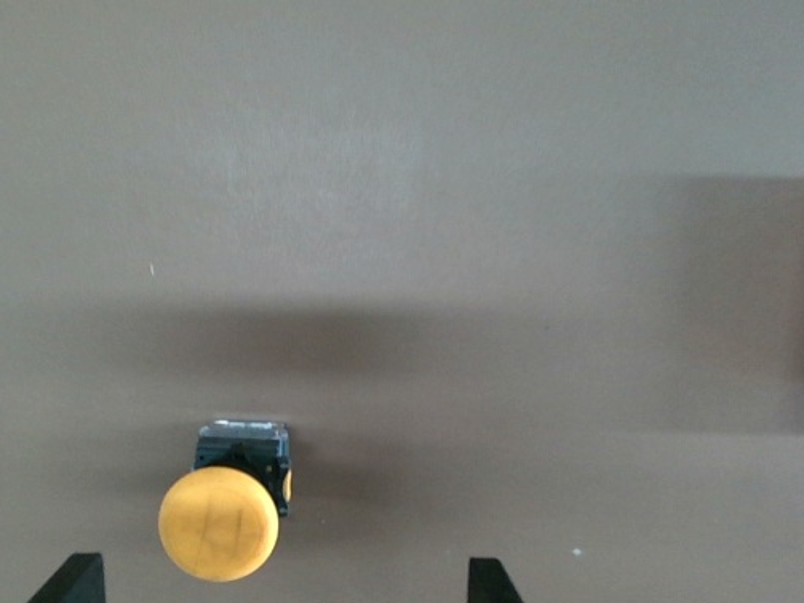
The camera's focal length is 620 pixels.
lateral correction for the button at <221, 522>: left
